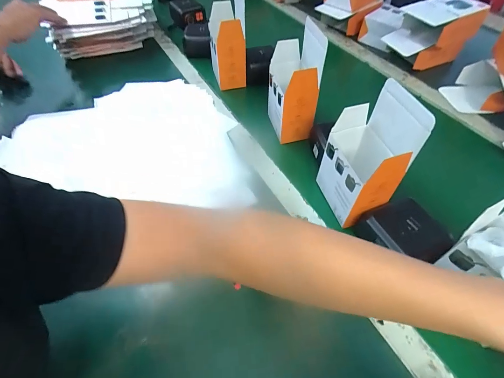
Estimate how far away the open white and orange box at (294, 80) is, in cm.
50.6
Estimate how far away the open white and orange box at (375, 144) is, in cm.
38.9
